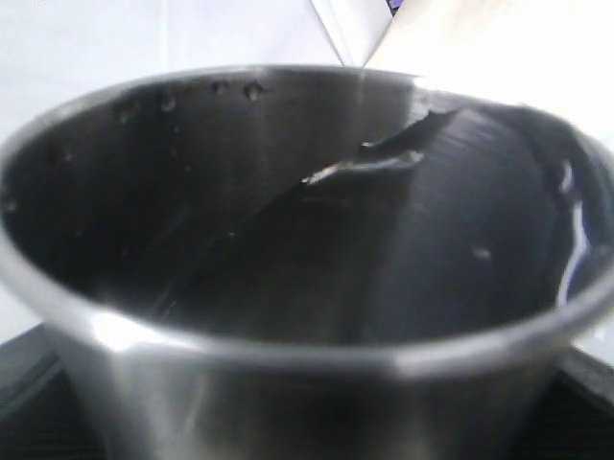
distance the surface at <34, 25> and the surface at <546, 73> Close to 45.6 cm.
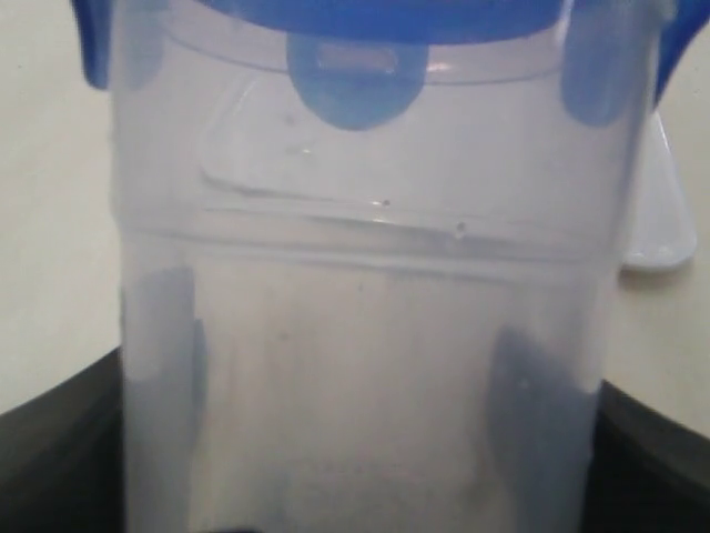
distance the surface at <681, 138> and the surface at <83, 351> Close to 32.5 cm.
